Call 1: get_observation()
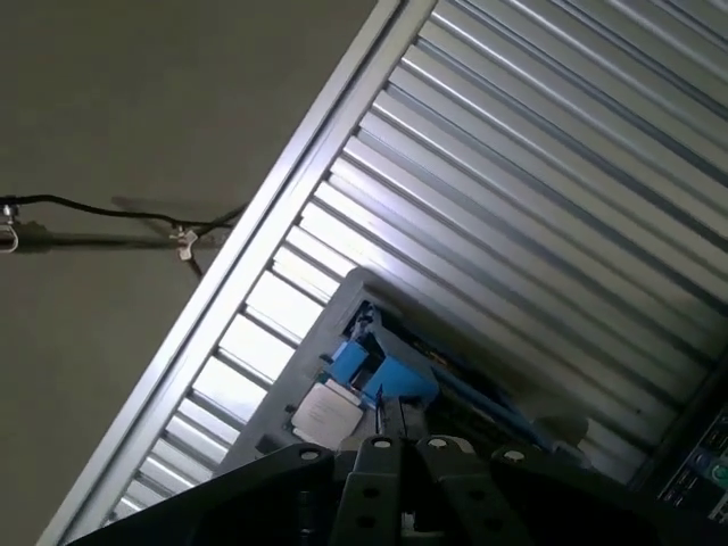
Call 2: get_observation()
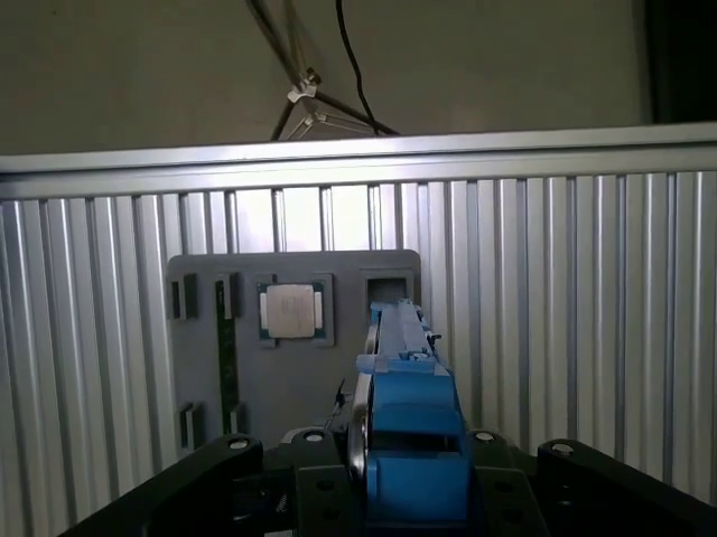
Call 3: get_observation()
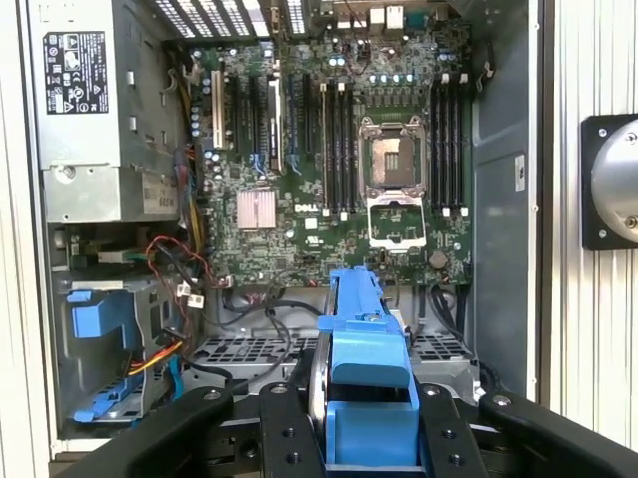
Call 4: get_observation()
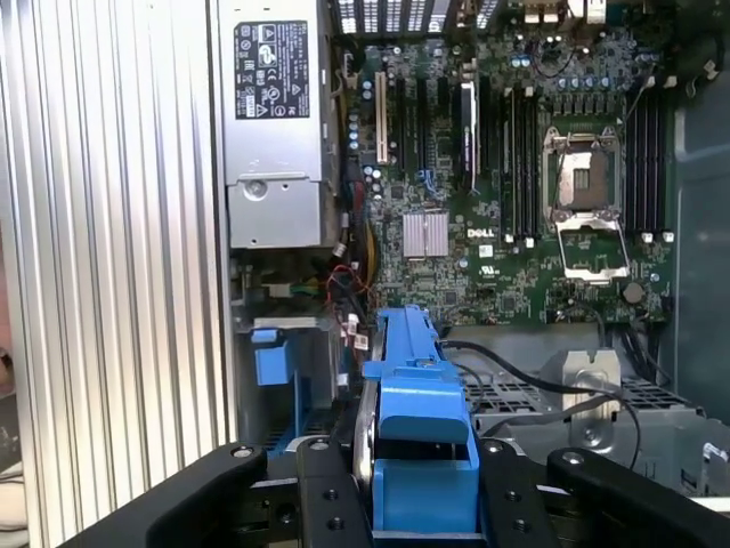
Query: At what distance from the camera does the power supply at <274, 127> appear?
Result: approx. 305 millimetres
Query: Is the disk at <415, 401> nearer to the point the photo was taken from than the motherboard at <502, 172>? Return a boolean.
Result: true
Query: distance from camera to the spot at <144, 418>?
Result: approx. 497 millimetres
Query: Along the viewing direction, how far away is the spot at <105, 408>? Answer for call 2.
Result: approx. 375 millimetres
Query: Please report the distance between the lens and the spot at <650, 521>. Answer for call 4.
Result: approx. 86 millimetres
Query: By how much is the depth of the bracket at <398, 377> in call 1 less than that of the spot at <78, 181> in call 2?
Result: 178 millimetres
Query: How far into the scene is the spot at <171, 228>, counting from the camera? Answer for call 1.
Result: approx. 1146 millimetres
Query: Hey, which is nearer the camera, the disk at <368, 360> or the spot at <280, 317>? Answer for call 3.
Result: the disk at <368, 360>
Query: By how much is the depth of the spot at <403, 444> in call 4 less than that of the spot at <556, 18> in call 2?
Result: 1011 millimetres
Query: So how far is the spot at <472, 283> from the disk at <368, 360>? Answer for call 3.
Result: approx. 403 millimetres
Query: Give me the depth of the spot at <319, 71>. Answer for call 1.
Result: approx. 1106 millimetres
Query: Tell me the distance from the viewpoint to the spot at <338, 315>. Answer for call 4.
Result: approx. 385 millimetres
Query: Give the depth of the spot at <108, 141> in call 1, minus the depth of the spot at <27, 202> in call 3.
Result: 809 millimetres
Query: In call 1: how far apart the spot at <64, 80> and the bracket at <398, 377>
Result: approx. 1330 millimetres
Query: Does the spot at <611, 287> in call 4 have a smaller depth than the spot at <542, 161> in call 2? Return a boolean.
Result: false
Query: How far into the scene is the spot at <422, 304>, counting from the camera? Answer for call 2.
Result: approx. 362 millimetres
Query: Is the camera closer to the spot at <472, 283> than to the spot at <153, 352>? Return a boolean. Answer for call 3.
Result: false
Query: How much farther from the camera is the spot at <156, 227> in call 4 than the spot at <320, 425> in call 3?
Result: 380 millimetres
